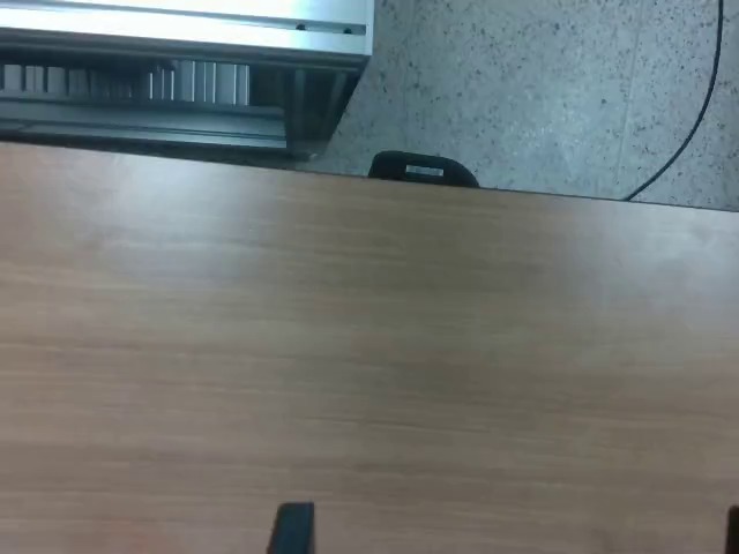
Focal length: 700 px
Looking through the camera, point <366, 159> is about 1.20 m away.
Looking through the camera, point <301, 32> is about 0.44 m away.
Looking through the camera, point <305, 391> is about 0.53 m away.
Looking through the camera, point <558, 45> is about 1.22 m away.
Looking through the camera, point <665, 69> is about 1.24 m away.
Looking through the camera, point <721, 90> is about 1.26 m away.
